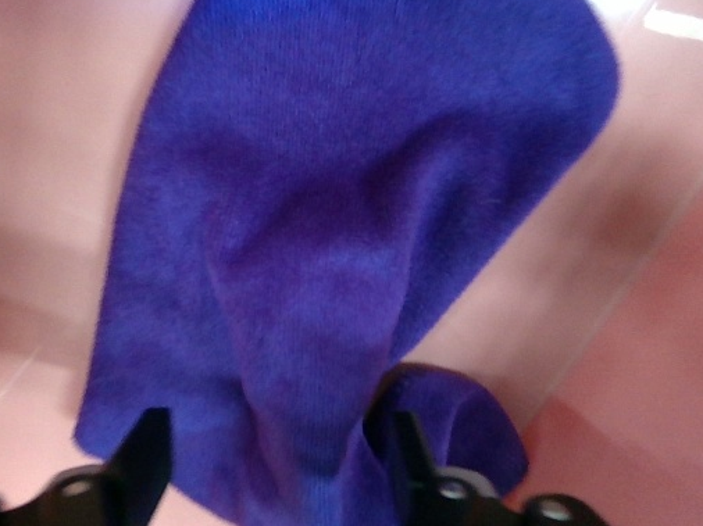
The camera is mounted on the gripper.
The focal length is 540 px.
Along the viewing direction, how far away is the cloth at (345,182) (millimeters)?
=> Around 153 mm.
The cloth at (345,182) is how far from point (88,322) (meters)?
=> Straight line: 0.104 m.
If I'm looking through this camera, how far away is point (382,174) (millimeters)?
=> Roughly 151 mm.
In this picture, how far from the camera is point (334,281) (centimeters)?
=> The depth is 14.5 cm.
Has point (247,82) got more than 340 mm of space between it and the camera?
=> No.
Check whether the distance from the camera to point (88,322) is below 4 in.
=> No.
